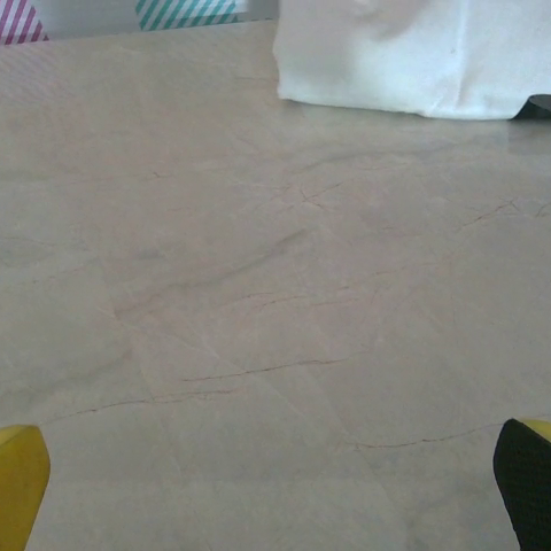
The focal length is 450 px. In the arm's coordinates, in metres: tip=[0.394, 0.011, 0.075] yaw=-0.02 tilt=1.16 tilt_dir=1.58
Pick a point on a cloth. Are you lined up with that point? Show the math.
Cloth: pixel (432, 57)
Where the gripper would land if lowered straight down: (286, 518)
Error right in the image ≈ 0.087 m
Error up in the image ≈ 0.209 m
Image right, in the arm's axes = (cos(yaw), sin(yaw)) = (cos(-0.02), sin(-0.02)) = (1.000, -0.020)
Image up, in the arm's axes = (-sin(yaw), cos(yaw)) = (0.020, 1.000)
Move = error right * image right + error up * image up = 0.087 * (1.000, -0.020) + 0.209 * (0.020, 1.000) = (0.091, 0.207) m
Target = tip + move = (0.394, 0.011) + (0.091, 0.207) = (0.485, 0.218) m
Distance to move = sqrt(0.091^2 + 0.207^2) = 0.226 m
Lined up (within 0.02 m)? 0.226 >= 0.02, so no
